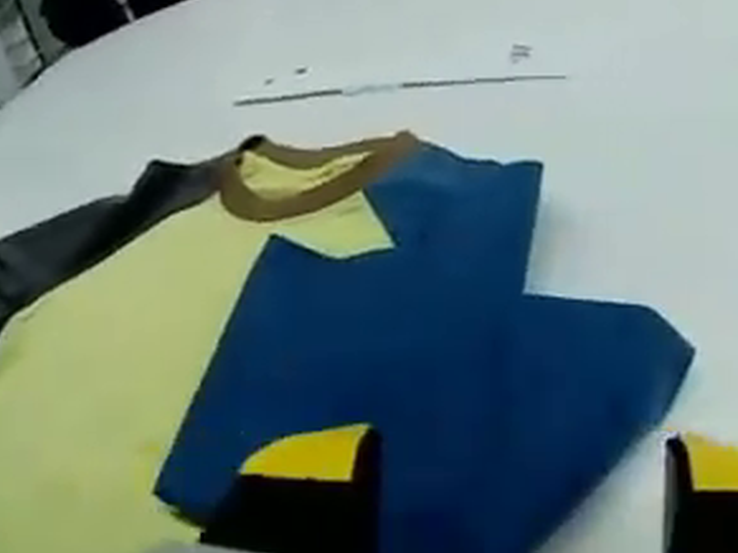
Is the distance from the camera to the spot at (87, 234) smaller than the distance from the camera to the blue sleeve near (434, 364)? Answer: Nope
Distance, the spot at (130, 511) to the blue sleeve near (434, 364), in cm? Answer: 14.5 cm
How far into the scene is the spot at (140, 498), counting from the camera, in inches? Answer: 7.7 in
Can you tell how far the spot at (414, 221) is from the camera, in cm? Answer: 24.2 cm
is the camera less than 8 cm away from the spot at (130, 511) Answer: Nope
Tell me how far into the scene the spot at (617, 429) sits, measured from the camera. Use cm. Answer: 13.1 cm
